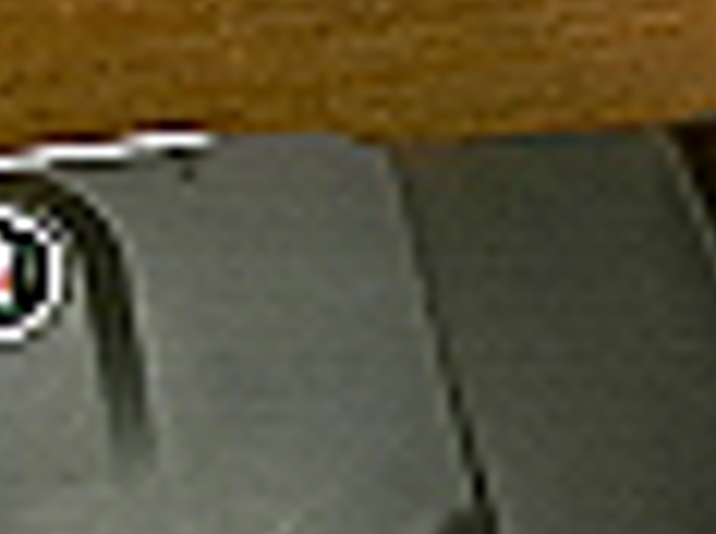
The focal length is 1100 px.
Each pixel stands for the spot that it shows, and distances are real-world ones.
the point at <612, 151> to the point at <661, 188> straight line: 0.035 m
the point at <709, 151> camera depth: 0.580 m
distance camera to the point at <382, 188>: 0.511 m
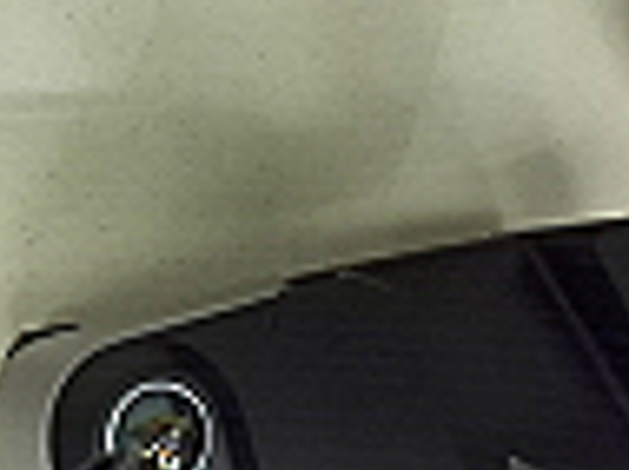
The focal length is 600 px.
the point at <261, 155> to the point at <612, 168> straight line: 0.601 m
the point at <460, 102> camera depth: 0.901 m
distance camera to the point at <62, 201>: 0.586 m
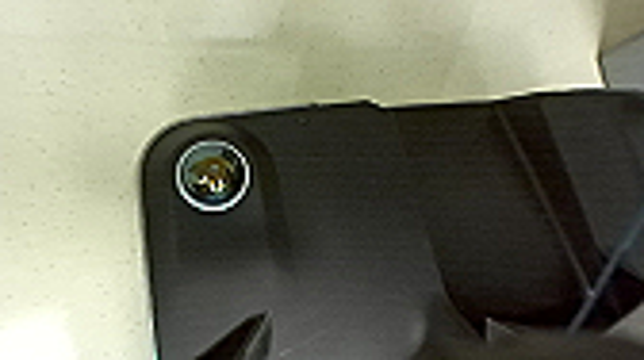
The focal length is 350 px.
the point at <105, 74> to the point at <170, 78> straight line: 0.091 m
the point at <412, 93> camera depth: 0.687 m
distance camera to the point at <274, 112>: 0.290 m
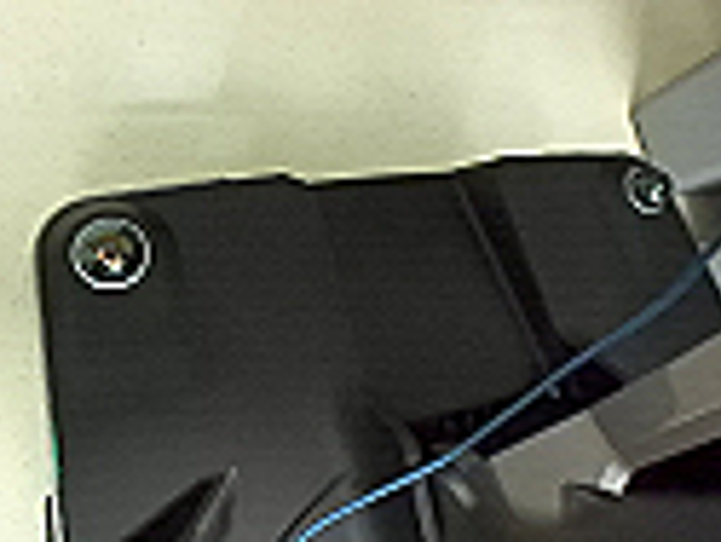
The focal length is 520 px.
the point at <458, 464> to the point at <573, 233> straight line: 0.295 m
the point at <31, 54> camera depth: 0.665 m
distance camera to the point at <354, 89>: 0.847 m
